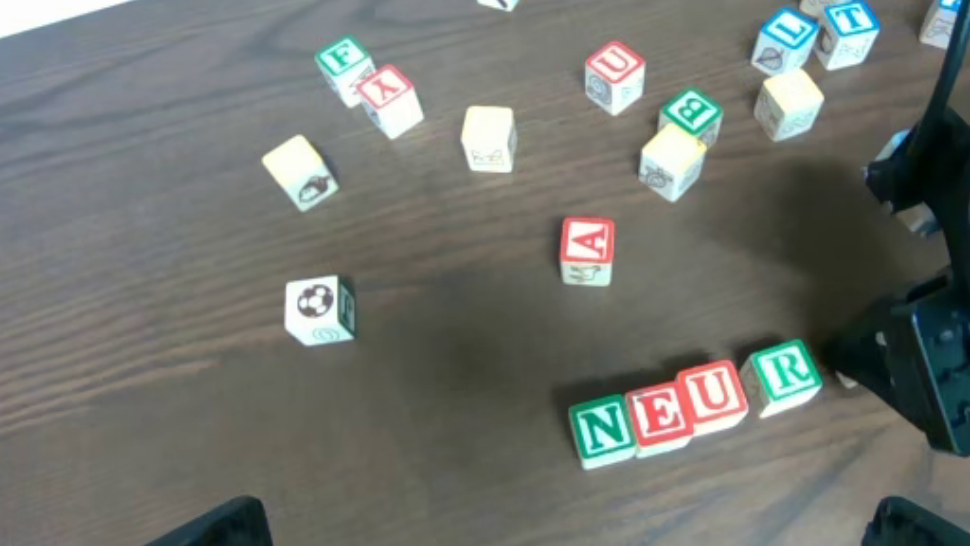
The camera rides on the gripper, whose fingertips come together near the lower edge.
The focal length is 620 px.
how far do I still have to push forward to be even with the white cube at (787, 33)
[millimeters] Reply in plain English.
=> Along where the gripper points, the separation between its tips and the white cube at (787, 33) is 387 millimeters.
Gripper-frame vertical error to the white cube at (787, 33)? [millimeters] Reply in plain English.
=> In the gripper's own frame, the vertical correction needed to align with the white cube at (787, 33) is 61 millimeters up.
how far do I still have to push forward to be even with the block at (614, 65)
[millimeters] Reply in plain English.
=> Along where the gripper points, the separation between its tips and the block at (614, 65) is 370 millimeters.
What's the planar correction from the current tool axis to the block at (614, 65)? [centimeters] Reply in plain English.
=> To center the block at (614, 65) on the tool axis, the gripper moves 3.5 centimeters to the right and 4.2 centimeters up.
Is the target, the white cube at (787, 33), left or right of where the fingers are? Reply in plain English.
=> To grasp the white cube at (787, 33), the jaws have to slide right.
